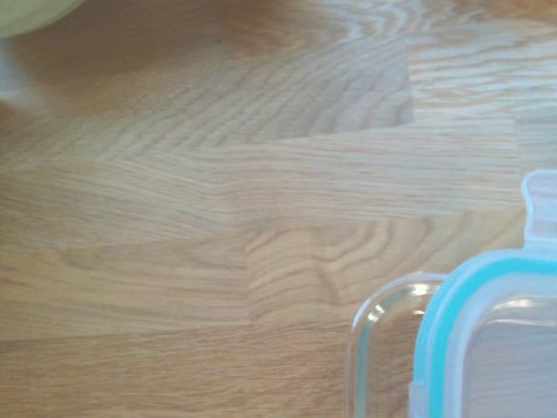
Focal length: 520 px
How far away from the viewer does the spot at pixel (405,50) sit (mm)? About 289 mm from the camera.
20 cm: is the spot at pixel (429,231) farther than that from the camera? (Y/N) Y
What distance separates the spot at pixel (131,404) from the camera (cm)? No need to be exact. 29 cm from the camera.
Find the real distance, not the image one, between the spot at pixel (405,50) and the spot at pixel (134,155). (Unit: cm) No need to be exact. About 17 cm.
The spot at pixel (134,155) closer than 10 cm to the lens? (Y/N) N
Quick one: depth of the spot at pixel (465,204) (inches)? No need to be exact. 11 in, roughly.
